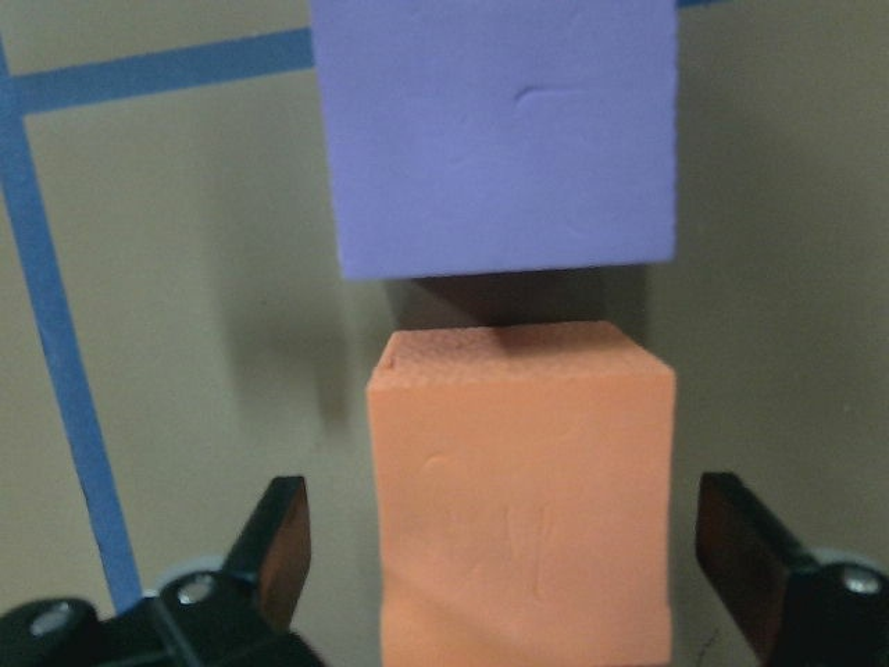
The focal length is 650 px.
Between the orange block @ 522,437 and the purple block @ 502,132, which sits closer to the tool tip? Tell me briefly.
The orange block sits closer.
